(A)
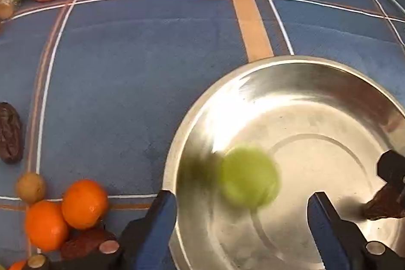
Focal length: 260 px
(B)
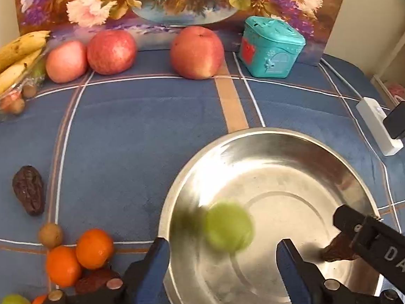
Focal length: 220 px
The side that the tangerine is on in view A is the left.
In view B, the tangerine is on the left.
